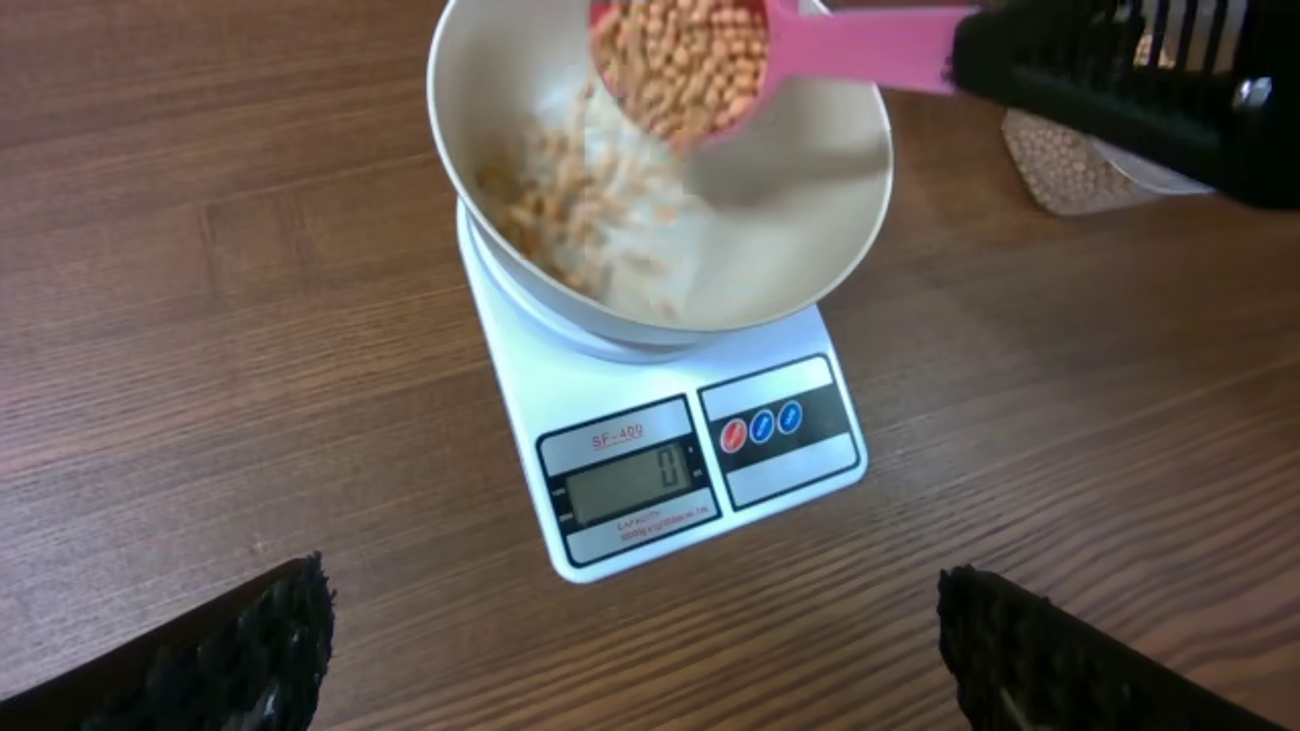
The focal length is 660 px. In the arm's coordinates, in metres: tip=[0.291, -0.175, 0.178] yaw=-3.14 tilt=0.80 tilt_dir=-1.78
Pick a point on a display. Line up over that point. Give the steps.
Display: at (624, 484)
Where the gripper would land: (554, 589)
Offset right in the image ≈ 0.025 m
Offset up in the image ≈ 0.041 m
Image right, in the arm's axes = (cos(yaw), sin(yaw)) = (cos(-3.14), sin(-3.14)) = (-1.000, -0.002)
Image up, in the arm's axes = (-sin(yaw), cos(yaw)) = (0.002, -1.000)
Move = offset right · image right + offset up · image up = 0.025 · (-1.000, -0.002) + 0.041 · (0.002, -1.000) = (-0.025, -0.041) m
Goal = tip + move = (0.291, -0.175) + (-0.025, -0.041) = (0.266, -0.216) m
Length of the move = √((-0.025)² + (-0.041)²) = 0.048 m
Lined up already (within 0.02 m)? 0.048 ≥ 0.02, so no
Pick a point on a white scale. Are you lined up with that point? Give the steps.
White scale: at (679, 445)
Where the gripper would land: (554, 589)
Offset right in the image ≈ 0.048 m
Offset up in the image ≈ 0.059 m
Image right, in the arm's axes = (cos(yaw), sin(yaw)) = (cos(-3.14), sin(-3.14)) = (-1.000, -0.002)
Image up, in the arm's axes = (-sin(yaw), cos(yaw)) = (0.002, -1.000)
Move = offset right · image right + offset up · image up = 0.048 · (-1.000, -0.002) + 0.059 · (0.002, -1.000) = (-0.048, -0.059) m
Goal = tip + move = (0.291, -0.175) + (-0.048, -0.059) = (0.243, -0.234) m
Length of the move = √((-0.048)² + (-0.059)²) = 0.076 m
Lined up (within 0.02 m)? 0.076 ≥ 0.02, so no
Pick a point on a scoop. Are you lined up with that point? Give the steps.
Scoop: at (882, 47)
Where the gripper would land: (554, 589)
Offset right in the image ≈ 0.071 m
Offset up in the image ≈ 0.144 m
Image right, in the arm's axes = (cos(yaw), sin(yaw)) = (cos(-3.14), sin(-3.14)) = (-1.000, -0.002)
Image up, in the arm's axes = (-sin(yaw), cos(yaw)) = (0.002, -1.000)
Move = offset right · image right + offset up · image up = 0.071 · (-1.000, -0.002) + 0.144 · (0.002, -1.000) = (-0.071, -0.144) m
Goal = tip + move = (0.291, -0.175) + (-0.071, -0.144) = (0.220, -0.319) m
Length of the move = √((-0.071)² + (-0.144)²) = 0.161 m
Lined up (within 0.02 m)? 0.161 ≥ 0.02, so no
